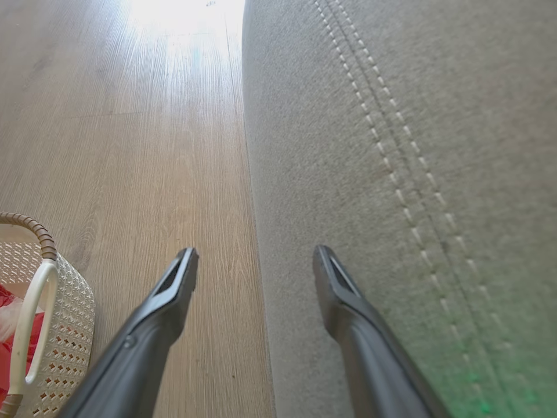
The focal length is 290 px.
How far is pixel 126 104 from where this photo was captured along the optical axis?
57.6 cm

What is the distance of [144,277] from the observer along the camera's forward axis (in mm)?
390

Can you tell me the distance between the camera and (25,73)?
623mm

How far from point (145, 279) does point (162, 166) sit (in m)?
0.21

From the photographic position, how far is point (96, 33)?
2.359 ft

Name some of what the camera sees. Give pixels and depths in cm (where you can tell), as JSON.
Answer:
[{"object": "wooden floor", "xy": [183, 18], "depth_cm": 76.5}, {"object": "seat", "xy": [479, 400]}]

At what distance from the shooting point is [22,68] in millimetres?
635

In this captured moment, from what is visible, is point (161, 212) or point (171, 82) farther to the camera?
point (171, 82)

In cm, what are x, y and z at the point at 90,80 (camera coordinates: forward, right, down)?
(61.5, -42.9, -29.6)

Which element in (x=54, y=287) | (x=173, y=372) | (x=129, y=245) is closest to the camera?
(x=54, y=287)

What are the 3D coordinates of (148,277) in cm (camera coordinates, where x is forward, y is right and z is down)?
(39.1, -18.3, 9.8)

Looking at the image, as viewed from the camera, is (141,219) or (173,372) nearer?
(173,372)

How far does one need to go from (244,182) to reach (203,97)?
24.0 cm

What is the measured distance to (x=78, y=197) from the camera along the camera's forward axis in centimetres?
45.3

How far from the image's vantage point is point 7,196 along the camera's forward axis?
446 mm

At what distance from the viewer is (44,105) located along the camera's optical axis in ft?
1.86

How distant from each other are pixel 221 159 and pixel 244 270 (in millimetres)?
213

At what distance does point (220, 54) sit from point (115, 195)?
0.44 metres
